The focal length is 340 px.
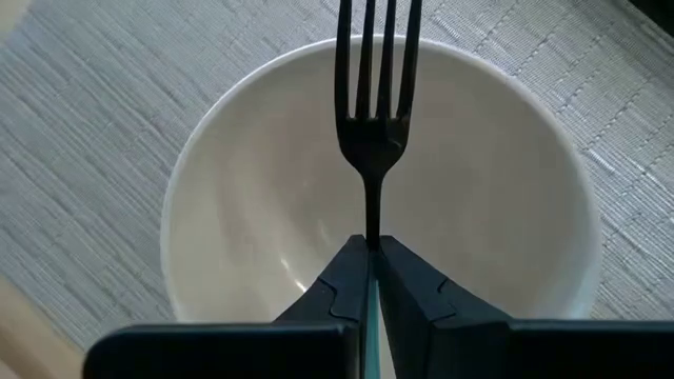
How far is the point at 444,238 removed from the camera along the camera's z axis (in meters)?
0.184

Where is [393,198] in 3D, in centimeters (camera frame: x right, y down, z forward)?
(2.8, 0.4, 18.4)

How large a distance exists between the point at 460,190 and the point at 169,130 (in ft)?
0.546

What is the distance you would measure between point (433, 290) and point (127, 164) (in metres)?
0.196

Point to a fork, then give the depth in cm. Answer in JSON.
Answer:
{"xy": [375, 137], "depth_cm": 9.3}

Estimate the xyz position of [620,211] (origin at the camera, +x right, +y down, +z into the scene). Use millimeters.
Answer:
(143, 10, 173)

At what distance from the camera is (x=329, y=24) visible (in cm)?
18.4

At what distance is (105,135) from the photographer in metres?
0.199

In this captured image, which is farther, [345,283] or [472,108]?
[472,108]

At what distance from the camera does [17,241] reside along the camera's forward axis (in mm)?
207

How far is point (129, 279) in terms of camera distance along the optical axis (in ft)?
0.659

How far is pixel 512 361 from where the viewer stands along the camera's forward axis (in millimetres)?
36

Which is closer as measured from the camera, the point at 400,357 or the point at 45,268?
the point at 400,357

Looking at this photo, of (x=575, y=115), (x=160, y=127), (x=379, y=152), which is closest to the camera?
(x=379, y=152)

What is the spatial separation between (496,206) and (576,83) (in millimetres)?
74

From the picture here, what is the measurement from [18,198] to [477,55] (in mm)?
279

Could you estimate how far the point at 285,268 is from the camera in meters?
0.198

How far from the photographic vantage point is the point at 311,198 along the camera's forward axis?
195 mm
